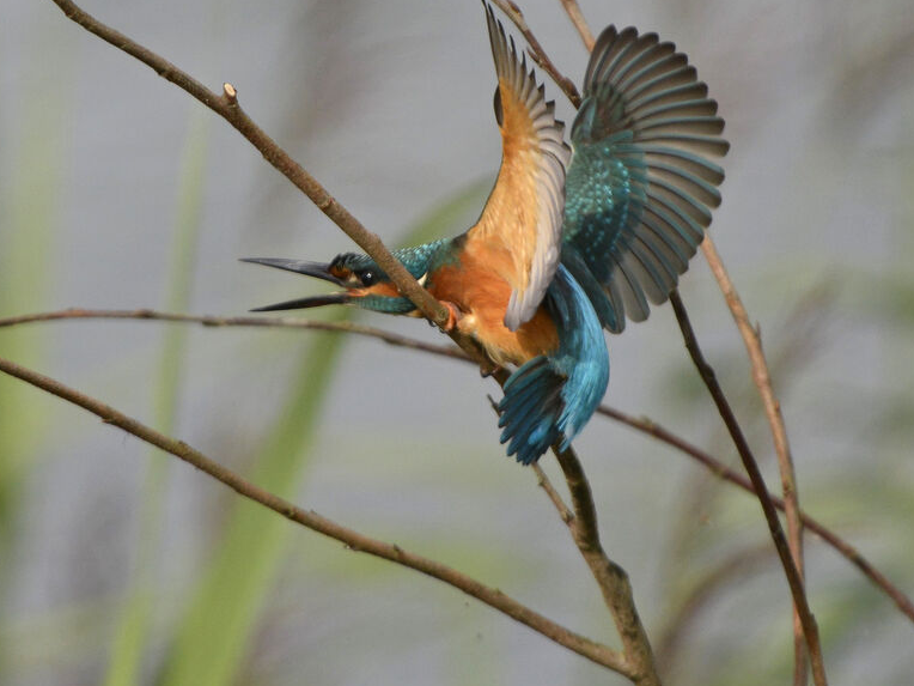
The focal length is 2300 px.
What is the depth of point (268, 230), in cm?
118.7
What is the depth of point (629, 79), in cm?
85.5
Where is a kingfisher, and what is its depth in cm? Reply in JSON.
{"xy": [565, 231], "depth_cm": 90.4}
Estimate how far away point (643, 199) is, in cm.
89.5
